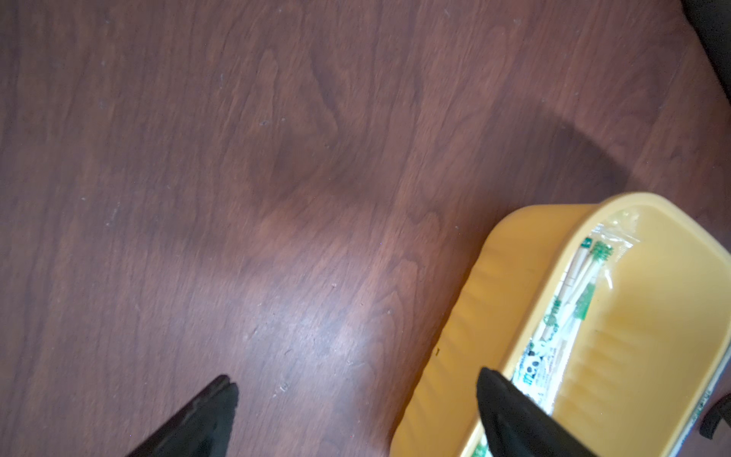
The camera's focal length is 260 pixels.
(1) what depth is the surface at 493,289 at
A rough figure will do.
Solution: ~15 centimetres
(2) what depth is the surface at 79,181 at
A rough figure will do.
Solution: ~12 centimetres
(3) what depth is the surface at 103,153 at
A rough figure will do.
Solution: ~12 centimetres
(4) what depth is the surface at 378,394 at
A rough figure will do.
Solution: ~18 centimetres
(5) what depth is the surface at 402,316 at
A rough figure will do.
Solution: ~17 centimetres
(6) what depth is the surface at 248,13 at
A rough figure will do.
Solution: ~12 centimetres
